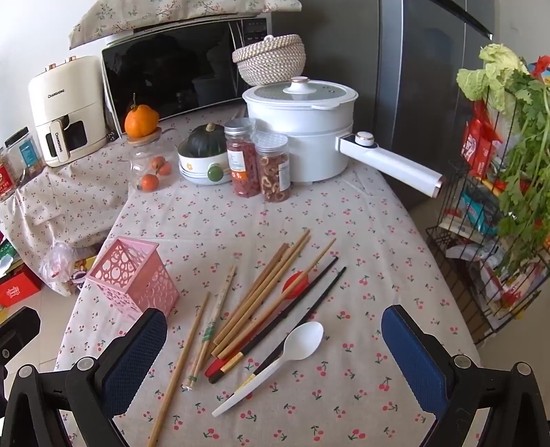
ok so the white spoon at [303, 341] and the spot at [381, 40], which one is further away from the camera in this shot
spot at [381, 40]
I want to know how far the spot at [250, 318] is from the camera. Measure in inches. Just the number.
12.4
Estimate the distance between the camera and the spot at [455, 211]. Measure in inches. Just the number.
18.8
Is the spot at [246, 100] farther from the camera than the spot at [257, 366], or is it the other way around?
spot at [246, 100]
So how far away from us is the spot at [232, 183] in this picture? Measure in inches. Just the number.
21.6
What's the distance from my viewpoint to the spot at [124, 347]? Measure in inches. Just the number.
2.8
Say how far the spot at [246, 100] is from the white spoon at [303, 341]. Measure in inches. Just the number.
16.8
